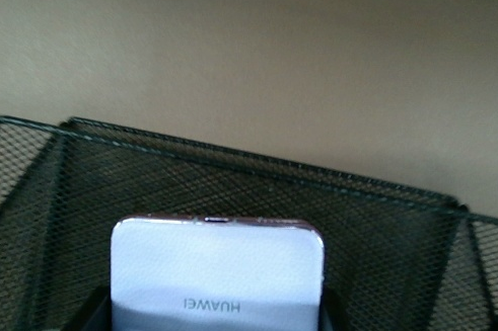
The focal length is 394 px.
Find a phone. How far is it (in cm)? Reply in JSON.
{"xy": [215, 307], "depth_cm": 13.6}
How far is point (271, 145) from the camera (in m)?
0.23
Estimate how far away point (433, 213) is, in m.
0.24
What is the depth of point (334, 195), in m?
0.24
